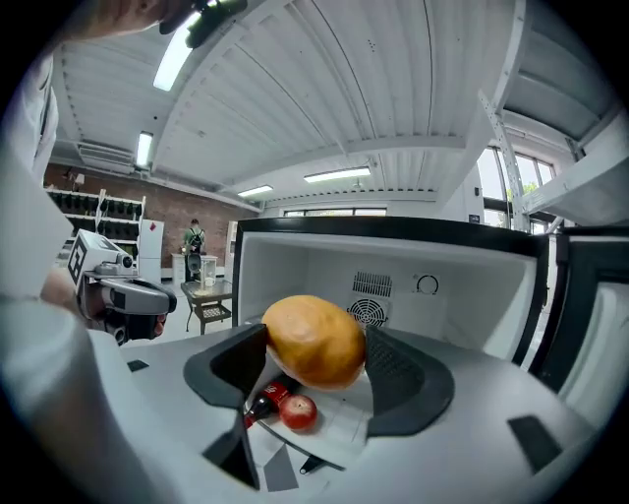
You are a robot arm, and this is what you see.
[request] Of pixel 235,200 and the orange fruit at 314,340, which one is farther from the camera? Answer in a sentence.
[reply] I think pixel 235,200.
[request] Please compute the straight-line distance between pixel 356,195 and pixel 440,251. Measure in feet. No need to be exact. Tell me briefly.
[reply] Estimated: 13 feet.
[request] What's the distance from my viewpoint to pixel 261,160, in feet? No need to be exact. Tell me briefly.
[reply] 9 feet or so.
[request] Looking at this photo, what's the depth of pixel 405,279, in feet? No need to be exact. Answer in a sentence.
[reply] Pixel 405,279 sits about 1 foot away.
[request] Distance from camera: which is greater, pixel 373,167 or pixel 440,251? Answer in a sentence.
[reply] The farther one is pixel 373,167.
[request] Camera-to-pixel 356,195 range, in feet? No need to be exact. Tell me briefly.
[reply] Maybe 12 feet.
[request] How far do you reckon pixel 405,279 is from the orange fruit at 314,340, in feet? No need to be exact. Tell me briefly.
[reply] Roughly 1 foot in a straight line.
